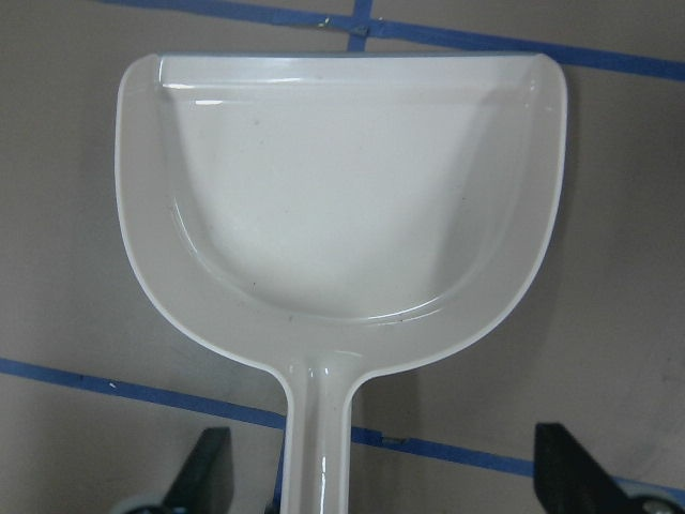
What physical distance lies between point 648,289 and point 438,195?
0.426 feet

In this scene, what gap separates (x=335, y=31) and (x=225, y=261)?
0.486ft

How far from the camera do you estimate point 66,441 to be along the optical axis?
318mm

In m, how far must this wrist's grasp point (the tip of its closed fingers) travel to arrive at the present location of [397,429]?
0.15

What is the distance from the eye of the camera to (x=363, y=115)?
0.28 m

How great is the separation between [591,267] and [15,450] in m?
0.38

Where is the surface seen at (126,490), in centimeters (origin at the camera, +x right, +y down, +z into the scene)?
(-13.9, 14.9, 31.7)

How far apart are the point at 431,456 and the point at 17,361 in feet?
0.88

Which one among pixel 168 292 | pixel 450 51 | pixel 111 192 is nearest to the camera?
pixel 168 292

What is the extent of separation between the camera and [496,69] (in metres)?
0.27

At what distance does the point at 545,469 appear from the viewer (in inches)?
5.48

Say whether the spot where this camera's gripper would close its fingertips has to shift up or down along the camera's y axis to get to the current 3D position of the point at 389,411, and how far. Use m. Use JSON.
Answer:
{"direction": "down", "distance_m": 0.034}

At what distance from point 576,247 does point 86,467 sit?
0.33 meters

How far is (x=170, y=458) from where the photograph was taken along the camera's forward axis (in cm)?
31.3

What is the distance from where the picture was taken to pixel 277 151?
0.949 feet

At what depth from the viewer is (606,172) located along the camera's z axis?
0.28 m

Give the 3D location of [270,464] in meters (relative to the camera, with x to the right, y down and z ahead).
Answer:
(-0.046, 0.127, 0.307)

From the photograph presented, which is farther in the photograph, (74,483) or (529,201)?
(74,483)

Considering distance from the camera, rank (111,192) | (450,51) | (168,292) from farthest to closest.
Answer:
(111,192), (450,51), (168,292)

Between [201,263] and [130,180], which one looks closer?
[130,180]

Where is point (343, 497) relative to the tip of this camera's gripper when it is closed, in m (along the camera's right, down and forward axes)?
(-0.013, 0.050, 0.063)

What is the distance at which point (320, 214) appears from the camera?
290 mm

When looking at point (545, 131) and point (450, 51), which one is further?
point (450, 51)

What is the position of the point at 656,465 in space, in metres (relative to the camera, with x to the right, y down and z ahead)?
(0.182, 0.120, 0.287)

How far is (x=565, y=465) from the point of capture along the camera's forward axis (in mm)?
125

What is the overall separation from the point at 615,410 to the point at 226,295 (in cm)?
23.5

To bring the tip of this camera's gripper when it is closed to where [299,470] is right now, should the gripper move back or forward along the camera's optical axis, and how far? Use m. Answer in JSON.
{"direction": "forward", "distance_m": 0.061}
